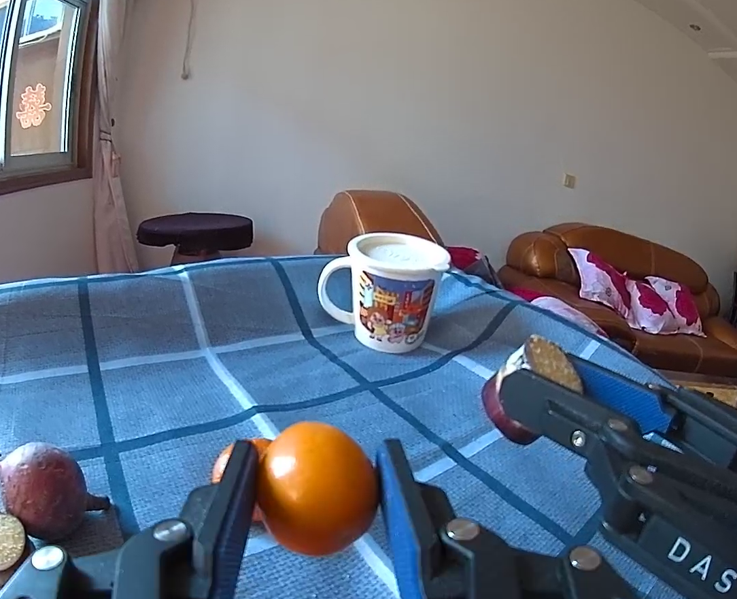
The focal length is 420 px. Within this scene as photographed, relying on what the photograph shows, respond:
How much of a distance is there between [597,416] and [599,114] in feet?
10.321

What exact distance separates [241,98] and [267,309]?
2197mm

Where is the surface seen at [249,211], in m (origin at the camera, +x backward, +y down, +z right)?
(-2.361, -0.533, -0.693)

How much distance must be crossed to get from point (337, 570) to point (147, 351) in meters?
0.251

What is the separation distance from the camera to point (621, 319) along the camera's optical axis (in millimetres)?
1946

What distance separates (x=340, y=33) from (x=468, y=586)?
2.613 metres

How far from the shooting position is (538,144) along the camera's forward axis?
2.461m

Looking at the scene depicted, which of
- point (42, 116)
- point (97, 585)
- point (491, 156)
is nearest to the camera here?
point (97, 585)

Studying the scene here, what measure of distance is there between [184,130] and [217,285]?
2.213 metres

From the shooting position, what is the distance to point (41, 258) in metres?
1.475

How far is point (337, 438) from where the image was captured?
4.29 inches

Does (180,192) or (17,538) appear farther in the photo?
(180,192)

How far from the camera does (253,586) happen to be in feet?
0.486

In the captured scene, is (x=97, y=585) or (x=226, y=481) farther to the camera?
(x=226, y=481)

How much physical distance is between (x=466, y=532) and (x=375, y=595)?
11.7 cm

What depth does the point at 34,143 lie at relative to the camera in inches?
56.69

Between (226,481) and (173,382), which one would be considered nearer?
(226,481)

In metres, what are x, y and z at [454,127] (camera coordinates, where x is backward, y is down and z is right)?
(-2.367, -1.054, 0.544)

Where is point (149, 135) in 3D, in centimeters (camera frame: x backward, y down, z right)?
(-210.8, -102.6, -126.3)

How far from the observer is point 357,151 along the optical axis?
2.344 meters

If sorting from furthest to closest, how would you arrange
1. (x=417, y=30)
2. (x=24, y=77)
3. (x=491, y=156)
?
(x=491, y=156) > (x=417, y=30) > (x=24, y=77)

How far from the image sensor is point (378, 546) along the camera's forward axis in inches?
6.97

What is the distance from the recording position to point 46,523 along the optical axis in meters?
0.121
